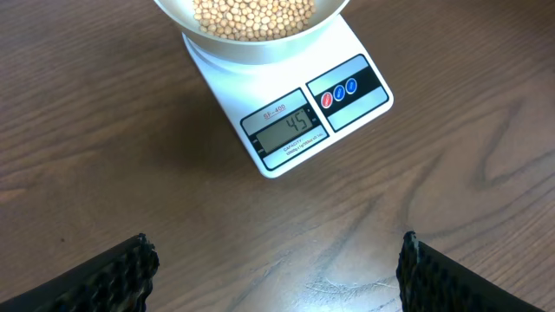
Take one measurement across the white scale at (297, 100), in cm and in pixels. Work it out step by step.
Physical size ≈ 15.2 cm
Edge pixels: (224, 110), (353, 32)
Size in the image = √((353 - 224)² + (110 - 32)²) = 151 px
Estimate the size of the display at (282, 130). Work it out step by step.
Physical size ≈ 5.2 cm
Edge pixels: (261, 143), (308, 117)
Size in the image = √((308 - 261)² + (143 - 117)²) = 54 px
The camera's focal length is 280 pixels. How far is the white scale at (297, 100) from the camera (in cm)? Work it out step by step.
Depth = focal length × physical size / size in the image = 280 × 15.2 / 151 = 28.2 cm
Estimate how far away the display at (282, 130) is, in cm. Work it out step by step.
Depth = focal length × physical size / size in the image = 280 × 5.2 / 54 = 27.0 cm
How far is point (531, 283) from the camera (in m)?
0.270
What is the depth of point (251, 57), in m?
0.218
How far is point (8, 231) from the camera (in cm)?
25.3
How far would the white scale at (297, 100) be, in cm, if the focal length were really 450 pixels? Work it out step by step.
Depth = focal length × physical size / size in the image = 450 × 15.2 / 151 = 45.3 cm
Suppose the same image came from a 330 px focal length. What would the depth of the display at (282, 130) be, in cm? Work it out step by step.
Depth = focal length × physical size / size in the image = 330 × 5.2 / 54 = 31.8 cm
